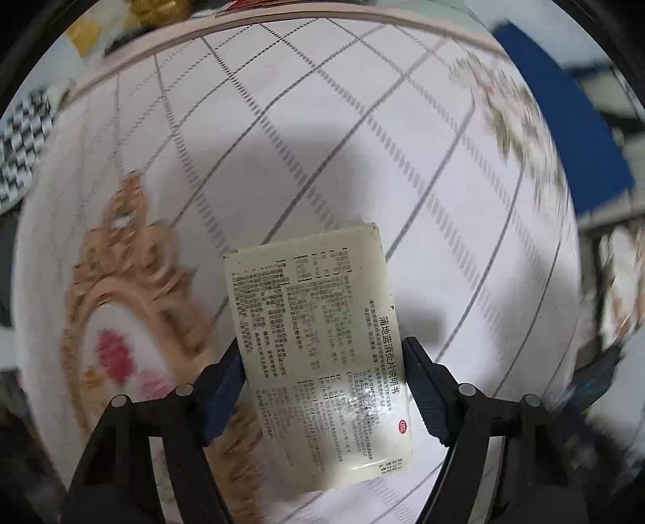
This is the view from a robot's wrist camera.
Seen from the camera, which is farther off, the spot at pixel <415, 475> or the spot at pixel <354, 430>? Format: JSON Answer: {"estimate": "spot at pixel <415, 475>"}
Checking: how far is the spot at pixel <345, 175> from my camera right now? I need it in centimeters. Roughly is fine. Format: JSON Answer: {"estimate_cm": 14}
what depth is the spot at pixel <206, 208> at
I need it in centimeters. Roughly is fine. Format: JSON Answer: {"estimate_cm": 14}
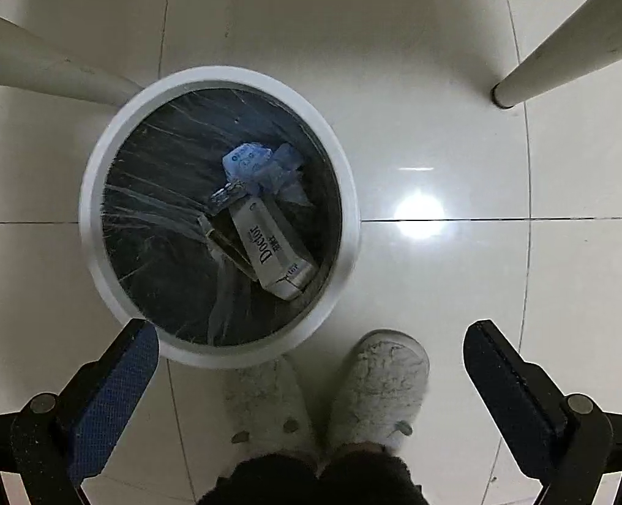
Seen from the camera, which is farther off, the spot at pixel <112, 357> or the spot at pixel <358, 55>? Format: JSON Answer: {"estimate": "spot at pixel <358, 55>"}
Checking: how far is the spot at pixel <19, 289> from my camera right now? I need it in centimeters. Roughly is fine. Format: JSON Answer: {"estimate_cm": 62}
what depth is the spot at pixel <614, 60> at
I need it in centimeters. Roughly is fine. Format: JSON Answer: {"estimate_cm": 23}
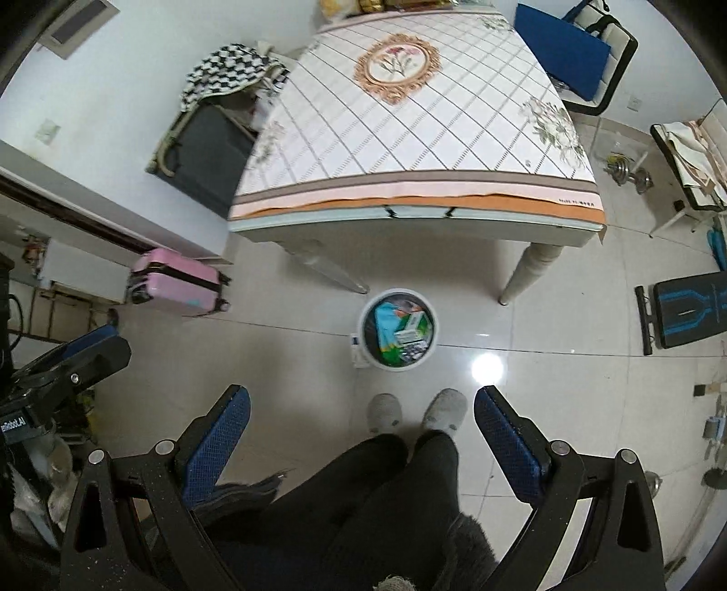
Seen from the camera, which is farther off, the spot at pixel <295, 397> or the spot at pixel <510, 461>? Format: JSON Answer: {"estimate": "spot at pixel <295, 397>"}
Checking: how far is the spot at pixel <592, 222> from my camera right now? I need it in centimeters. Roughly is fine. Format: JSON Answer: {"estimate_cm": 30}
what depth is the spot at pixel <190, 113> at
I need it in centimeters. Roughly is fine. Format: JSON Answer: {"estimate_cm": 82}
